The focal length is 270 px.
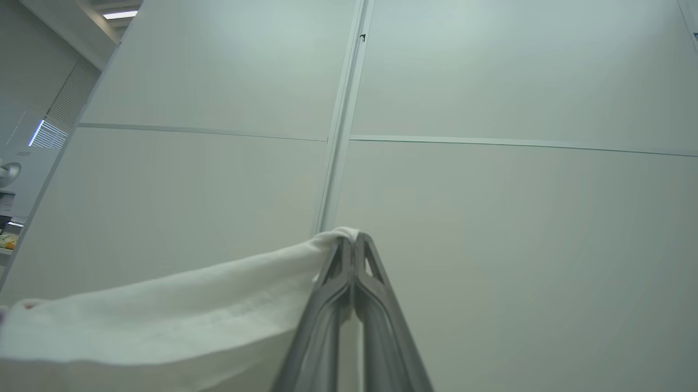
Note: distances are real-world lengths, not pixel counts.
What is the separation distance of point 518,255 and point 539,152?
0.930 feet

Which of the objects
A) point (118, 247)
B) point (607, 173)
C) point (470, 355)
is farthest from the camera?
point (118, 247)

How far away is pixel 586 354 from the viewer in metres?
0.54

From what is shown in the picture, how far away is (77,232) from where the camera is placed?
81.8 cm

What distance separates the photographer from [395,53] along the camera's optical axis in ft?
2.79

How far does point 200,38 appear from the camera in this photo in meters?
1.01

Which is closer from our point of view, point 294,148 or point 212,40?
point 294,148

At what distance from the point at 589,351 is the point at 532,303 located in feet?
0.47

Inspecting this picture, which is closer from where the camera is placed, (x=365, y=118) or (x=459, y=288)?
(x=459, y=288)

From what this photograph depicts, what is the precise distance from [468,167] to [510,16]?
56.8 cm

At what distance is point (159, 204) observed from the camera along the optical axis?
80.7 centimetres

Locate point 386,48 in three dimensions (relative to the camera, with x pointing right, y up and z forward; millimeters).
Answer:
(126, 550, 864)

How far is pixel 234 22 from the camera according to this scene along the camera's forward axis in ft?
3.31

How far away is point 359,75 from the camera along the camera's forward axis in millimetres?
843

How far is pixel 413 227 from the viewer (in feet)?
2.22

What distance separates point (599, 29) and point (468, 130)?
0.56 metres

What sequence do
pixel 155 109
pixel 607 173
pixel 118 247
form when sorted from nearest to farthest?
pixel 607 173 → pixel 118 247 → pixel 155 109

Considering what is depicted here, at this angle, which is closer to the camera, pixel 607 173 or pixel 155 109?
pixel 607 173

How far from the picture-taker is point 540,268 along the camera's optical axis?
607mm

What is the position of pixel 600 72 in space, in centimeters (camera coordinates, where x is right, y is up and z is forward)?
(71.8, 41.3, 72.6)

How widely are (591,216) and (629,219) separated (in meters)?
0.09

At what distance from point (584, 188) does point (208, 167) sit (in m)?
1.02

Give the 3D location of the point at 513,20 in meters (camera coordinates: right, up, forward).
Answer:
(0.526, 0.627, 0.824)
